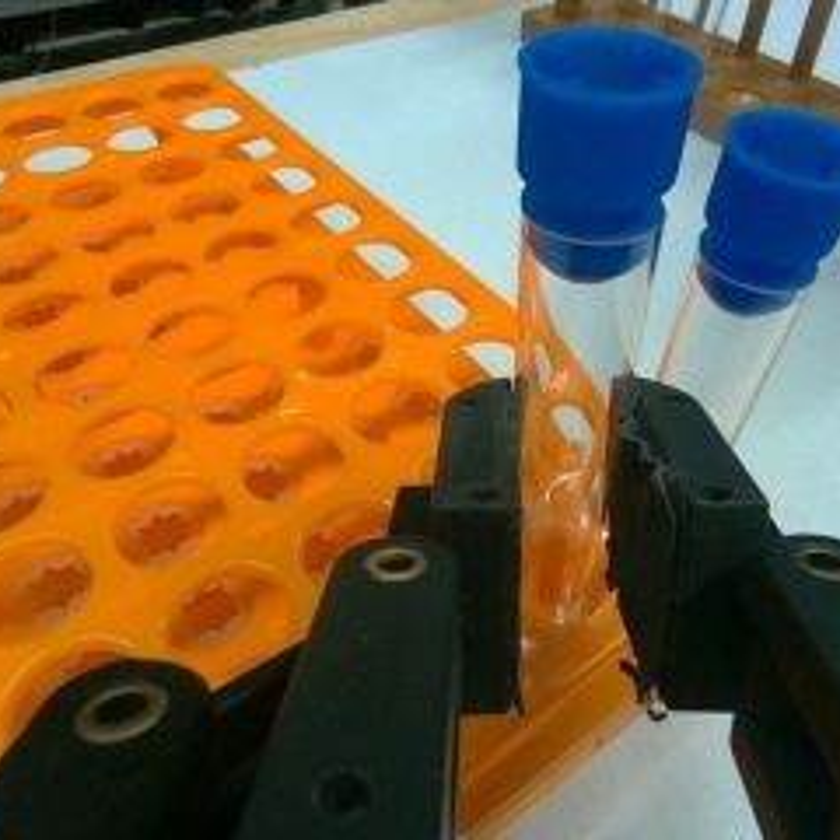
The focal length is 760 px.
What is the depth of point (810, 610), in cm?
6.4
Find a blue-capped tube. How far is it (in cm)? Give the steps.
Location: (799, 166)
Endpoints: (679, 387), (819, 116)
Size in pixels = √((819 − 679)² + (387 − 116)²) = 305 px
True size ≈ 3.4 cm
Distance = focal length × true size / size in pixels = 760 × 3.4 / 305 = 8.5 cm
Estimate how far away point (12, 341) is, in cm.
15.5
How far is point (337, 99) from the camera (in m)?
0.347
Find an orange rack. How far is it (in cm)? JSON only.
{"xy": [152, 341], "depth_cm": 15.9}
